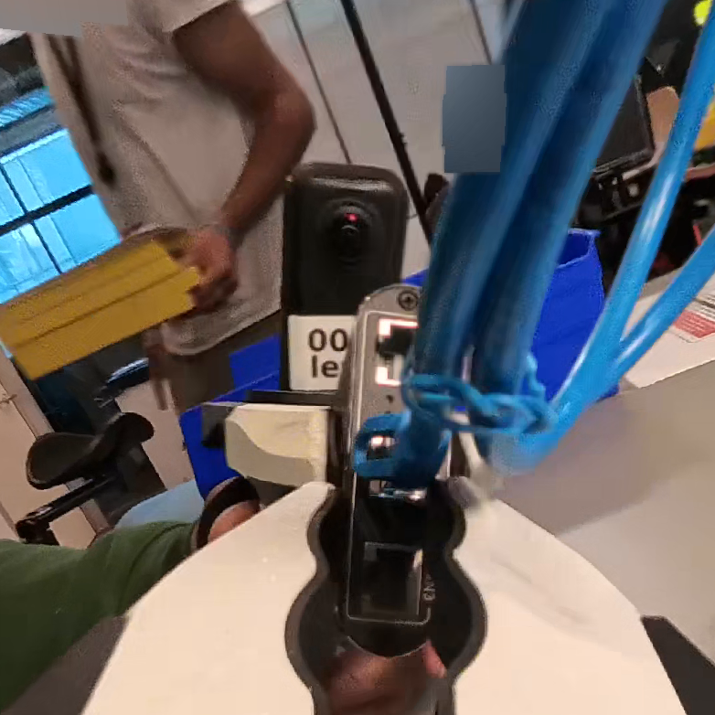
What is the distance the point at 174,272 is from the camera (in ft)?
3.82

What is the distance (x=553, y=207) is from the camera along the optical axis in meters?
0.08

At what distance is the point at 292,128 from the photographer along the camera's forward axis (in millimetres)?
1353

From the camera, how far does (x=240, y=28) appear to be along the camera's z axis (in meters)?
1.37

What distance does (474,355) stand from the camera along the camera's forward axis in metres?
0.09

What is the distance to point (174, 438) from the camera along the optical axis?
3.88m
